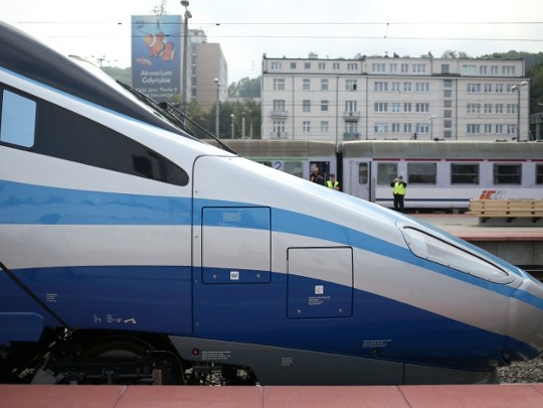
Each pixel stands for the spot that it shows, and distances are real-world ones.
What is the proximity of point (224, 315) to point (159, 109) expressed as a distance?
192 cm

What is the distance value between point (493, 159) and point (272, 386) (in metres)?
26.8

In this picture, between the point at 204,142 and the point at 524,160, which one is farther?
the point at 524,160

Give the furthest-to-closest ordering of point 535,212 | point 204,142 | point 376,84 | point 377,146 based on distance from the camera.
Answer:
point 376,84 > point 377,146 > point 535,212 > point 204,142

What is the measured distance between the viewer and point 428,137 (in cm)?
7938

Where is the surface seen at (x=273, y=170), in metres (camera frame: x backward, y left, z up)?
(-4.98, -0.01, 0.26)

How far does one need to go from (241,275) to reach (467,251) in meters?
1.92

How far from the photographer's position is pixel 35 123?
15.1 feet

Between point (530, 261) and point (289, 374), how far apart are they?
11.6 metres

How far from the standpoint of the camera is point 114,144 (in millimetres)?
4618

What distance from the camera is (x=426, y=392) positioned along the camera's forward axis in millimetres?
4350

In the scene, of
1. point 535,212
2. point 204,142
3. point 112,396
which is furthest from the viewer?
point 535,212

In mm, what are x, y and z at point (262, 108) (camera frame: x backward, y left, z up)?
(-76931, 1040, 11596)

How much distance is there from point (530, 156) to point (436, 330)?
26.8 m

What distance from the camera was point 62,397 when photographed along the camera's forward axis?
4.18 m

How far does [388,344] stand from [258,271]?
114 centimetres

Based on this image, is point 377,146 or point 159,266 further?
point 377,146

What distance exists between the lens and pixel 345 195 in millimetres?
5264

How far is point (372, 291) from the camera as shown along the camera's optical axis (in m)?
4.64

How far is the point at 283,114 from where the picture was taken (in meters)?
78.5

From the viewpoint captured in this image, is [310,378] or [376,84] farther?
[376,84]

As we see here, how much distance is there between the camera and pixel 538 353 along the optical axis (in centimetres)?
514

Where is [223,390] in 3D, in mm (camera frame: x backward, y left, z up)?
(-4407, 332, -1294)
